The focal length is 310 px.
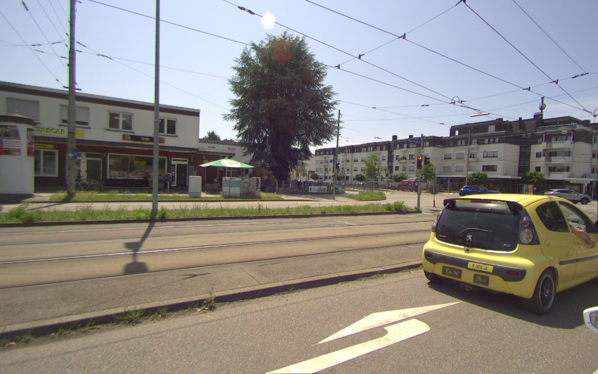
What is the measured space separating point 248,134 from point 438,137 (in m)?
53.7

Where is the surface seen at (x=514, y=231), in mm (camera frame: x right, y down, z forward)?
(2716, 515, 3896)

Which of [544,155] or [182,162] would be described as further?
[544,155]

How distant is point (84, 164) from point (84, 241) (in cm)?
2308

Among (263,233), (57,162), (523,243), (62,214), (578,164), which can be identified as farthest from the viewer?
(578,164)

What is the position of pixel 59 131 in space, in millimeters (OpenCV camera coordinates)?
(-17366, -4018, 22047)

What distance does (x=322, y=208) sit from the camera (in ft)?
43.0

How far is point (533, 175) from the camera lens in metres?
57.9

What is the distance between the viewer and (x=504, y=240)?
3.99m

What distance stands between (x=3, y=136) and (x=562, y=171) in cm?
7577

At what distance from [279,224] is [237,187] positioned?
45.0ft

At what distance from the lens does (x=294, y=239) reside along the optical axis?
7741mm

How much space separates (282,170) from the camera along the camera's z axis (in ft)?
126

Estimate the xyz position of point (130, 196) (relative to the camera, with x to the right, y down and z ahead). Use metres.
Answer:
(-10.45, 0.41, 18.82)

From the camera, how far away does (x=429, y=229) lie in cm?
483

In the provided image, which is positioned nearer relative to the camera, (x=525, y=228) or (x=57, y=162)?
(x=525, y=228)

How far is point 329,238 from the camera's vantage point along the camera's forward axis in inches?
313

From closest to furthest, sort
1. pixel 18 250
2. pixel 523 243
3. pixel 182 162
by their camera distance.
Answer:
pixel 523 243 → pixel 18 250 → pixel 182 162

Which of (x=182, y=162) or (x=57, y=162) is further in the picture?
(x=182, y=162)

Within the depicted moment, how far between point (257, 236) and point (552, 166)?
7725cm

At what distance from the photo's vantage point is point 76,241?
6.44m

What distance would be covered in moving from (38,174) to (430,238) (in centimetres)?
2859

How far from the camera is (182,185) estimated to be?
28108 mm
